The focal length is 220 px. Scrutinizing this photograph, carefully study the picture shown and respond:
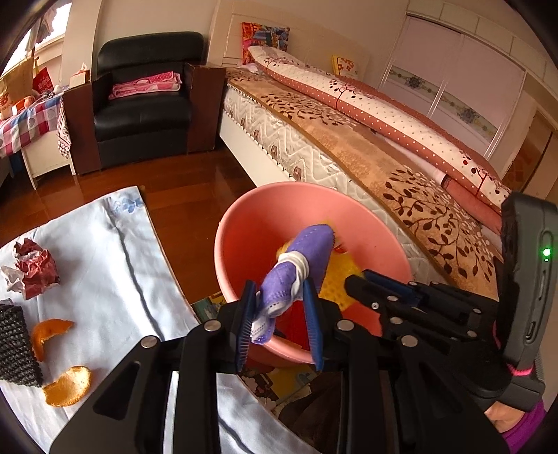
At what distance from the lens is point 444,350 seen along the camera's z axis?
6.8 centimetres

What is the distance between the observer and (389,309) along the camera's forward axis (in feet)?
0.377

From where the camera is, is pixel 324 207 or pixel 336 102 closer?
pixel 324 207

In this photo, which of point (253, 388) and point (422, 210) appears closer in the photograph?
point (253, 388)

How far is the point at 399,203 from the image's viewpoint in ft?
1.364

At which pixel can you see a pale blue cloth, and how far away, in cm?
(105,265), 16.4 cm

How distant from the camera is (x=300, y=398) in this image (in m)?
0.292

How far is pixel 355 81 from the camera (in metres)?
1.556

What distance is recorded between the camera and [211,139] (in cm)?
117.6

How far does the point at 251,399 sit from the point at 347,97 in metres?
0.908

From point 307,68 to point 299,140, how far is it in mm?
643

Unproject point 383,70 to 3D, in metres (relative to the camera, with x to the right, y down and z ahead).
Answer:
(1.376, -2.136, 2.021)

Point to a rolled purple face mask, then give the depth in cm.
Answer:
[299, 265], 12.4 cm

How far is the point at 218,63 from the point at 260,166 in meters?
1.131

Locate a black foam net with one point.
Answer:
[15, 343]

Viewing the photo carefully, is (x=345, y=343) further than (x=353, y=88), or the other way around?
(x=353, y=88)

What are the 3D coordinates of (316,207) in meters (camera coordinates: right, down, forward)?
(0.052, -0.033, 0.304)

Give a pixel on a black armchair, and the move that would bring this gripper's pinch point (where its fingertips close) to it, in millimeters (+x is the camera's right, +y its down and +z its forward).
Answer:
(147, 104), offset (-697, -692, 695)

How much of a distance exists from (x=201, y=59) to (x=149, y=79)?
433 millimetres

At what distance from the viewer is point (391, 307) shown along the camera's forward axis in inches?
4.53

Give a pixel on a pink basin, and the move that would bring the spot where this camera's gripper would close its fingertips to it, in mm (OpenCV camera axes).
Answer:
(377, 223), offset (133, -44, 142)

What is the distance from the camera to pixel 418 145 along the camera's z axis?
526mm

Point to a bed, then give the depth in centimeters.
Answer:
(348,147), 52.4 centimeters
